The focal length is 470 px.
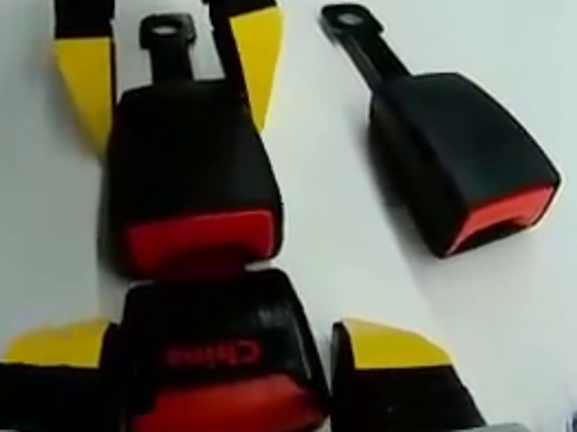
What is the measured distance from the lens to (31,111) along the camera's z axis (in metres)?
0.181

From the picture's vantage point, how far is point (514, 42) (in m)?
0.256

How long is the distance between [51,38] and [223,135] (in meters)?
0.141

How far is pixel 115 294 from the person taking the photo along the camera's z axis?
0.461ft

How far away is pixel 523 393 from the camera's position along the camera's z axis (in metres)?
0.135

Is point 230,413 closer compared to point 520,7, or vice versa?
point 230,413

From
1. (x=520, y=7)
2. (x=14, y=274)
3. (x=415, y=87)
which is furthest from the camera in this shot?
(x=520, y=7)

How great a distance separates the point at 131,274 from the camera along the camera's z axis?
0.145 m

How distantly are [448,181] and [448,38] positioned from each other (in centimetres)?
13.9

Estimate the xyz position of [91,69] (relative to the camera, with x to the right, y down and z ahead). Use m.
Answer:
(-0.070, -0.051, 0.150)

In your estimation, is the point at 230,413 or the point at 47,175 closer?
the point at 230,413

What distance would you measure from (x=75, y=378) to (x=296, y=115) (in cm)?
14.5

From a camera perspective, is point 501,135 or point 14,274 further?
point 501,135

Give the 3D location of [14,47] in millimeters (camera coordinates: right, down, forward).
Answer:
(-146, -87, 206)

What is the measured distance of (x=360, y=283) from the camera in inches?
6.07

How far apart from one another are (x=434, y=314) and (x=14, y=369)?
0.124 m

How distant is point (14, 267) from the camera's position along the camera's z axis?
139 mm

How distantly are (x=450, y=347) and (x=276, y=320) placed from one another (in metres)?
0.066

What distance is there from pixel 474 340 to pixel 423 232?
0.044 meters

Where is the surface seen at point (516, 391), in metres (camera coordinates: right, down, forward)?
(0.077, 0.061, 0.135)

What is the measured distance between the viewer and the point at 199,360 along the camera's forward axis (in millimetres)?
105

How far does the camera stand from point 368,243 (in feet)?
0.535

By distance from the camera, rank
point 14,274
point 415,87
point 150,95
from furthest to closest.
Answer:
point 415,87, point 150,95, point 14,274
